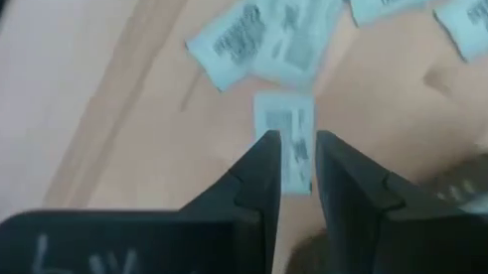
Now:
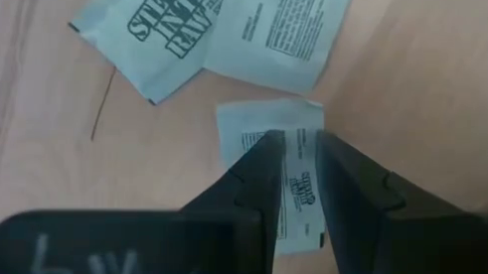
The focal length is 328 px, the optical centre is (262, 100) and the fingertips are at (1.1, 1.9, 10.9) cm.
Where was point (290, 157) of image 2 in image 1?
[294, 126]
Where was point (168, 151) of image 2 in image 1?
[224, 120]
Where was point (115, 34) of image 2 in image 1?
[206, 51]
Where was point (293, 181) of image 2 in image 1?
[294, 143]
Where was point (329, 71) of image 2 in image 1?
[317, 78]
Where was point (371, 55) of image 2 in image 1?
[340, 69]
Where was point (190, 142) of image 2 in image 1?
[237, 115]
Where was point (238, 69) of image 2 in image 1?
[268, 73]
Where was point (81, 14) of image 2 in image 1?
[191, 41]
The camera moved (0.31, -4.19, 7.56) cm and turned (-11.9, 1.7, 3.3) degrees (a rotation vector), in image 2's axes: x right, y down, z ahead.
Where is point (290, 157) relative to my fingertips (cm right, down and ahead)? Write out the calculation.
In image 1: (294, 126)
Lens distortion: small
With the camera's turn undone = (294, 126) rotated by (11.9, -1.7, -3.3) degrees = (284, 56)
Parallax in y = 56 - 157 = -101 px
Pixels from centre = 56 - 100 = -44 px
Depth = (focal length × move down - pixels from centre × move ahead) / parallax = (328 × (-4.19) - (-44) × 7.56) / (-101) = (-1374.32 - (-332.64)) / (-101) = -1041.68 / (-101) = 10.3 cm
Right of the camera = (x - centre x) × depth / focal length = (290 - 262) × 10.3 / 328 = 0.9 cm
Down from the camera = (y - centre y) × depth / focal length = (157 - 100) × 10.3 / 328 = 1.8 cm
From the fingertips = (right, down, depth) - fingertips = (0.9, 1.8, 10.3) - (1.1, 1.9, 10.9) = (-0.2, -0.1, -0.6) cm
Between the fingers? yes
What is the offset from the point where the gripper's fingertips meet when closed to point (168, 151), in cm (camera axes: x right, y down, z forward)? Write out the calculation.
In image 1: (224, 120)
Lens distortion: small
With the camera's turn undone = (224, 120) rotated by (11.9, -1.7, -3.3) degrees = (213, 54)
Parallax in y = 54 - 151 = -97 px
Pixels from centre = 54 - 100 = -46 px
Depth = (focal length × move down - pixels from centre × move ahead) / parallax = (328 × (-4.19) - (-46) × 7.56) / (-97) = (-1374.32 - (-347.76)) / (-97) = -1026.56 / (-97) = 10.6 cm
Right of the camera = (x - centre x) × depth / focal length = (168 - 262) × 10.6 / 328 = -3.0 cm
Down from the camera = (y - centre y) × depth / focal length = (151 - 100) × 10.6 / 328 = 1.6 cm
From the fingertips = (right, down, depth) - fingertips = (-3.0, 1.6, 10.6) - (1.1, 1.9, 10.9) = (-4.1, -0.3, -0.3) cm
Between the fingers? maybe
